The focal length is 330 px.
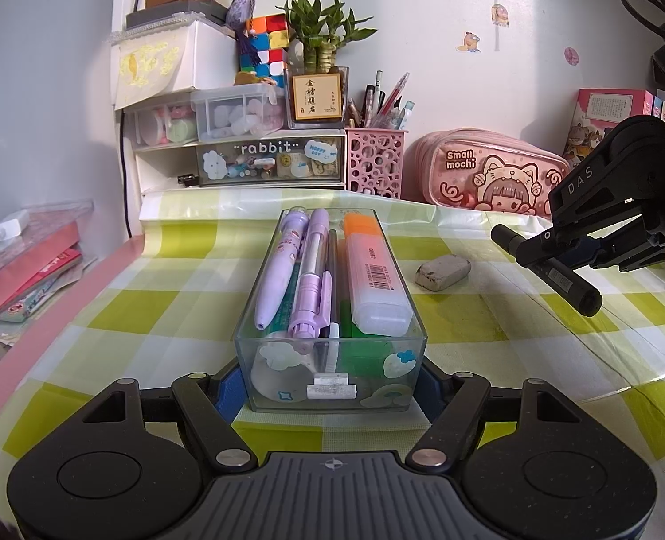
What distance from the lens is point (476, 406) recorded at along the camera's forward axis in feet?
0.25

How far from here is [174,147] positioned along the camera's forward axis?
11.43 inches

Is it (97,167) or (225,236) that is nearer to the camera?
(225,236)

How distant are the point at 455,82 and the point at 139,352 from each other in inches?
18.97

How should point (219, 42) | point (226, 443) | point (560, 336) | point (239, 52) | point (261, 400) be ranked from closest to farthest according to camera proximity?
point (226, 443) < point (261, 400) < point (560, 336) < point (219, 42) < point (239, 52)

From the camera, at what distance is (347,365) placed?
115 mm

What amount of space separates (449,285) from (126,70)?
1.118ft

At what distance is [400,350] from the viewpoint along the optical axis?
113mm

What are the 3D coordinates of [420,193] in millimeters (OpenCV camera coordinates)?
(115, -101, 418)

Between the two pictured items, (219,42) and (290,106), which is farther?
(290,106)

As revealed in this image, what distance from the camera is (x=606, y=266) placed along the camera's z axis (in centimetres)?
16.8

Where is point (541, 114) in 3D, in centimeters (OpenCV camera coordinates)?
(32.2, -24.5, 39.7)

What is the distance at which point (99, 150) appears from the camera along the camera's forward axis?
398 mm

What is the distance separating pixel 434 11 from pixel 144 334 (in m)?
0.51

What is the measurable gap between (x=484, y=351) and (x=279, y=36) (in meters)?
0.40

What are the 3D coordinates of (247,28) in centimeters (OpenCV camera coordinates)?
(-10.4, -30.0, 31.9)

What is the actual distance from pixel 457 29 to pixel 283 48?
24.5 centimetres

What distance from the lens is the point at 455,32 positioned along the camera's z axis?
1.164 feet

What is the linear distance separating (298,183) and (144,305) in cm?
17.9

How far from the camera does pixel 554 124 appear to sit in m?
0.40

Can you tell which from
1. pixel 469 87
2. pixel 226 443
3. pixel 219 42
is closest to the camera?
pixel 226 443

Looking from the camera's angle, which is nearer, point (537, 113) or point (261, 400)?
point (261, 400)

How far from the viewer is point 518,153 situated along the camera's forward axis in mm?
348
